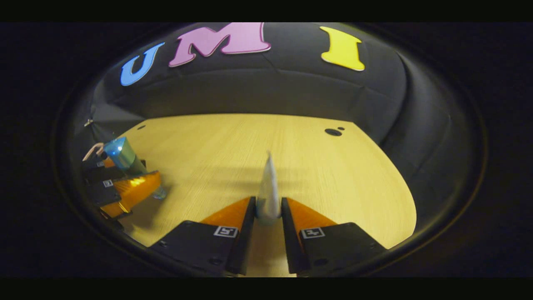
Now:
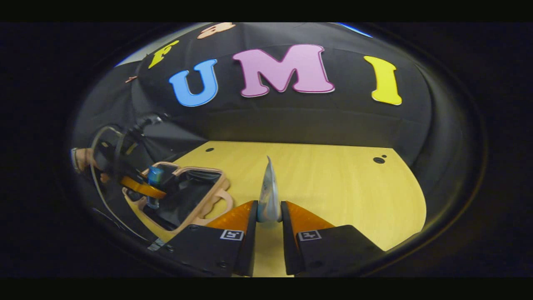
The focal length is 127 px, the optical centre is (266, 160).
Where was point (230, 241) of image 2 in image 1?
on the gripper
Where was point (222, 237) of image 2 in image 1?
on the gripper
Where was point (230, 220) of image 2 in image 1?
on the gripper
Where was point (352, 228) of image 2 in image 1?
on the gripper
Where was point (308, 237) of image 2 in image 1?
on the gripper
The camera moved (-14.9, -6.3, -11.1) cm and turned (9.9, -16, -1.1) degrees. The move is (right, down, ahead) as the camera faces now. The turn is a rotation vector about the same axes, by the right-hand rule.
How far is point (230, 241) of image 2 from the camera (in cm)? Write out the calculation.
In image 1: it moves with the camera, so can't triangulate
Depth ~ 6.0 cm
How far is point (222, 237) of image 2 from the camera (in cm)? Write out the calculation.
In image 1: it moves with the camera, so can't triangulate
Depth ~ 6.2 cm
